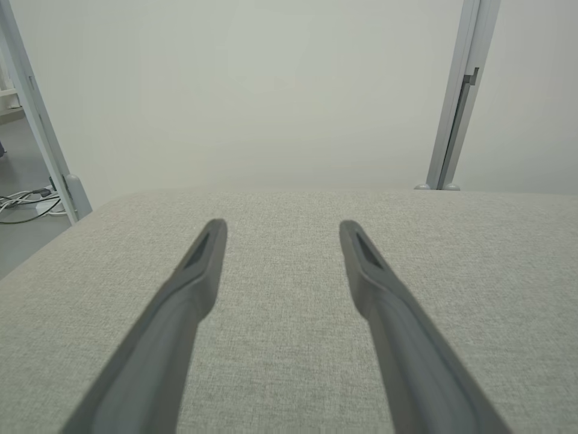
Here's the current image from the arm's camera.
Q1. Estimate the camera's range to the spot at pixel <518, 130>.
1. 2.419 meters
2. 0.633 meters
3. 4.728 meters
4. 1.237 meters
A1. 2.

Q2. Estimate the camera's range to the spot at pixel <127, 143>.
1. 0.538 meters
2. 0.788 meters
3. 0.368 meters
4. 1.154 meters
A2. 2.

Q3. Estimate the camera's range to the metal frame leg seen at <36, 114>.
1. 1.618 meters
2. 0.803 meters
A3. 2.

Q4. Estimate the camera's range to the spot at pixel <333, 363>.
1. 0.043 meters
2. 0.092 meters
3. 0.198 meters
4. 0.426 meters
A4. 3.

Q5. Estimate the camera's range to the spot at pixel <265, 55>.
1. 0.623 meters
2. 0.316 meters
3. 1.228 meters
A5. 1.

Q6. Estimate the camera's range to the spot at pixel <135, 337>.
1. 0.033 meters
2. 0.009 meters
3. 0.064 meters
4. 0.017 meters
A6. 3.

